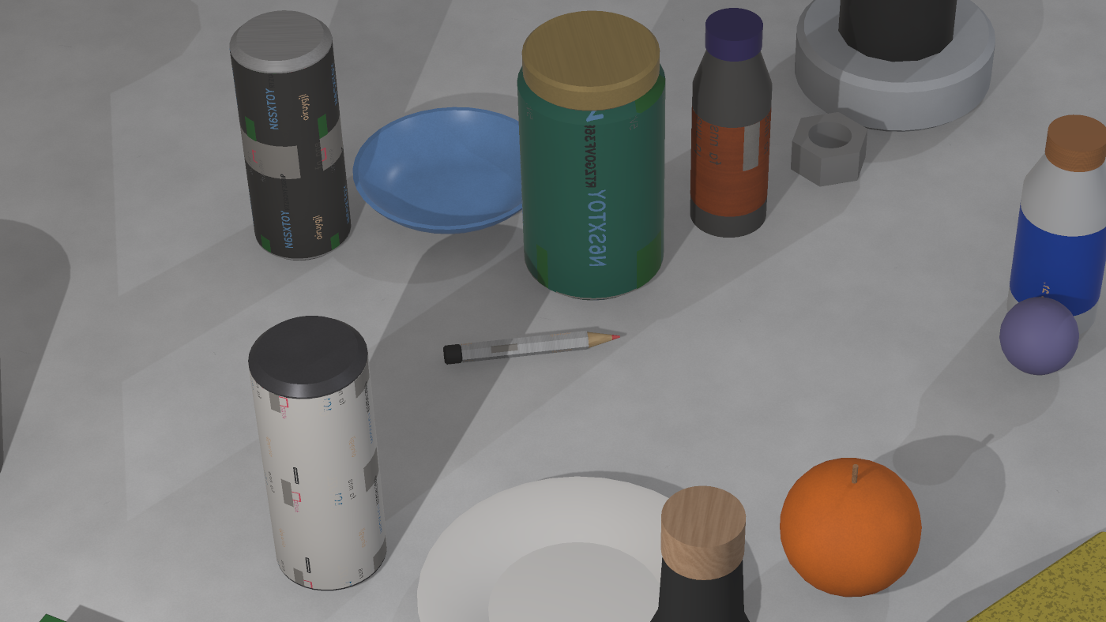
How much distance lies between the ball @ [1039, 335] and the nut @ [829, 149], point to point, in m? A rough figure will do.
0.2 metres

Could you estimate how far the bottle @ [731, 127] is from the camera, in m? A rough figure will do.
1.3 metres

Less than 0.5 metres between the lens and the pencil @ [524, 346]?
no

